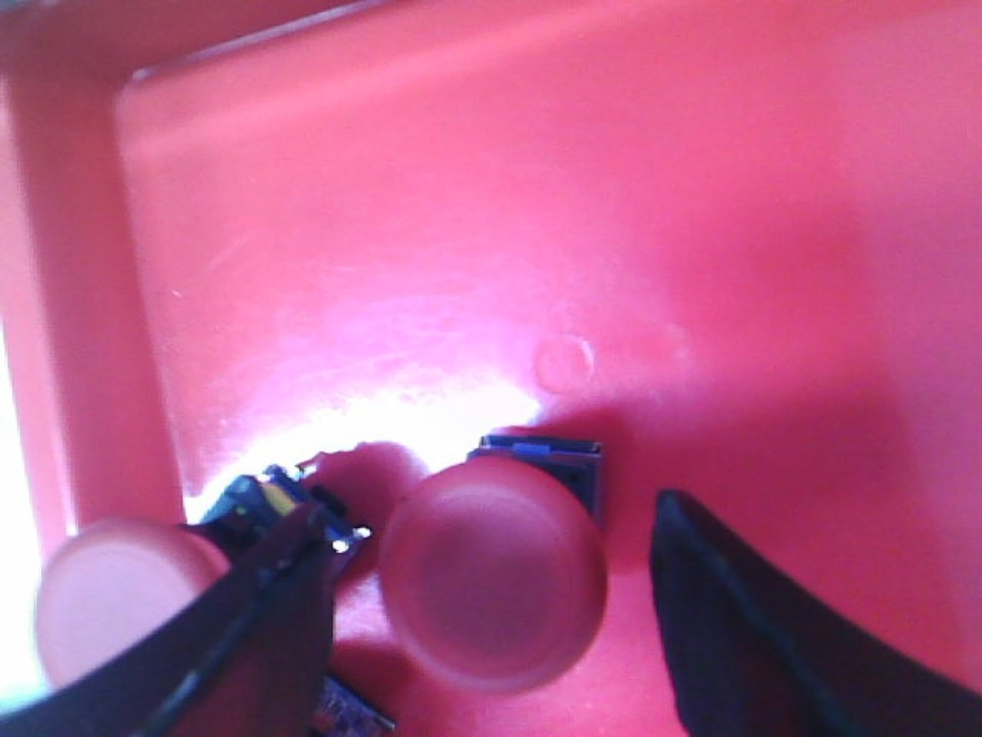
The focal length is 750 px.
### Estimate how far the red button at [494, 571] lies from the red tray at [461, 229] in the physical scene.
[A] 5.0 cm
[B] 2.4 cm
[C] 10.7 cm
C

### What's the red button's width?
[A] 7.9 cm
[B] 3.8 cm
B

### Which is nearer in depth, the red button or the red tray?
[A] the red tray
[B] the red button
B

